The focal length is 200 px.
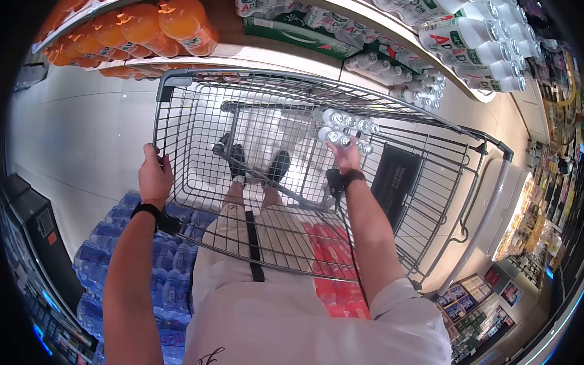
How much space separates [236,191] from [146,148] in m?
0.841

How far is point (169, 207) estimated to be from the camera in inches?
41.99

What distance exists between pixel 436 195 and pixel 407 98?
0.342 metres

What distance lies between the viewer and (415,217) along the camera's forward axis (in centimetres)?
48.1

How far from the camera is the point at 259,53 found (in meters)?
0.525

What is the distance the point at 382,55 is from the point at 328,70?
0.190m

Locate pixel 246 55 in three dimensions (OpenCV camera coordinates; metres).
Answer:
(-0.147, -0.399, 0.523)

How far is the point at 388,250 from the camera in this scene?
0.330 meters

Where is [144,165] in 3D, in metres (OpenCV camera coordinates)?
(-0.296, -0.034, 0.317)

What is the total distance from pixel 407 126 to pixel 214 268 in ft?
4.772

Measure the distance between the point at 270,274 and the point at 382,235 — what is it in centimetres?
25.0

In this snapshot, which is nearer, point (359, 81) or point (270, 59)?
point (270, 59)

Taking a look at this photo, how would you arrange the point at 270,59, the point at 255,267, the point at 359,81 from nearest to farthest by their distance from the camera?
the point at 255,267, the point at 270,59, the point at 359,81

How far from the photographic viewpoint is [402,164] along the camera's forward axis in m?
0.525

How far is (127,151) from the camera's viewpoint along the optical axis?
1.090 m

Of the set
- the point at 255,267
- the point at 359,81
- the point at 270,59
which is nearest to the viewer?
the point at 255,267

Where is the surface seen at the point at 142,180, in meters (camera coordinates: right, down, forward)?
(-0.306, -0.005, 0.320)

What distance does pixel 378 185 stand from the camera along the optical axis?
60.6 cm

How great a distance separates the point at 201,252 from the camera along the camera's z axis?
19.03 inches

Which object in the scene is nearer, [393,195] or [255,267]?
[255,267]

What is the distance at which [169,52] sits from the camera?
44.2 centimetres

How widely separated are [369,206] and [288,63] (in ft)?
1.608
